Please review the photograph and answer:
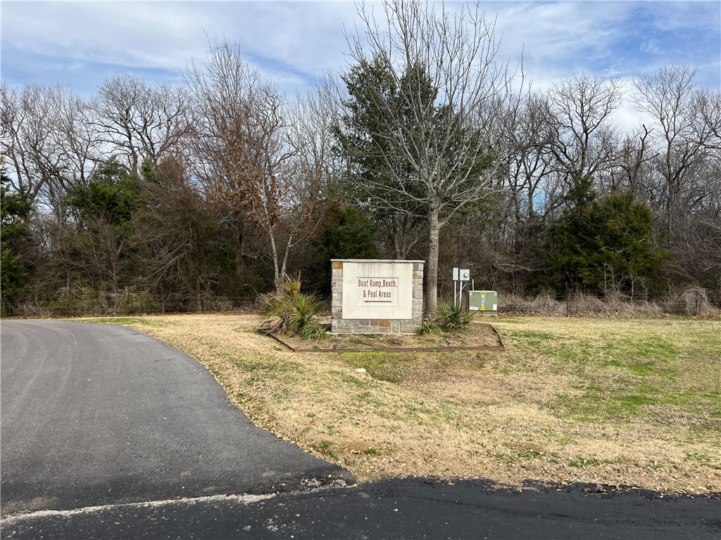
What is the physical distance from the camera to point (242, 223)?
25.1 m

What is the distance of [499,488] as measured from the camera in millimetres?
4297

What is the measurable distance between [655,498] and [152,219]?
24.6 m

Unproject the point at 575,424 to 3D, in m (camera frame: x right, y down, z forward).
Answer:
(2.99, 2.15, 6.59)

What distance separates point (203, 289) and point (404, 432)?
67.2ft

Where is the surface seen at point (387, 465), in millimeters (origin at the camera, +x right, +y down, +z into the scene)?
(271, 1952, 4734)

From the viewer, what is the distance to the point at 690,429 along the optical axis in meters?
6.45

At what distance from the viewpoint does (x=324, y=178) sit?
81.4ft

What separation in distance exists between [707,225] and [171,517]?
2911 centimetres

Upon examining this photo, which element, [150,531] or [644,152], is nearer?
[150,531]

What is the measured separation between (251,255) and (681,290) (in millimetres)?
21137

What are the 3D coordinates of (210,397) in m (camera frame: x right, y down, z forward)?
(-2.15, 1.84, 6.82)

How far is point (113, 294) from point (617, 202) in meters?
25.6

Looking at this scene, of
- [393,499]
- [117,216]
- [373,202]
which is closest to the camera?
[393,499]

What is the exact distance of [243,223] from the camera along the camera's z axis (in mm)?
25156

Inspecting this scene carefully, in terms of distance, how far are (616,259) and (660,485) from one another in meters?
21.6

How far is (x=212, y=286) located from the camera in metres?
24.7

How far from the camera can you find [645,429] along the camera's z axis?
21.2ft

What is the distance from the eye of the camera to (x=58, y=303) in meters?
22.8

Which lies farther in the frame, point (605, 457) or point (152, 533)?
point (605, 457)

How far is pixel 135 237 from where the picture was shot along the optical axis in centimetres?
2391

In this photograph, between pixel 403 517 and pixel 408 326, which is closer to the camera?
pixel 403 517

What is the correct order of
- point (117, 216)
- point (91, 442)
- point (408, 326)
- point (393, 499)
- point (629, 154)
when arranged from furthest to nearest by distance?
point (629, 154) > point (117, 216) > point (408, 326) > point (91, 442) > point (393, 499)
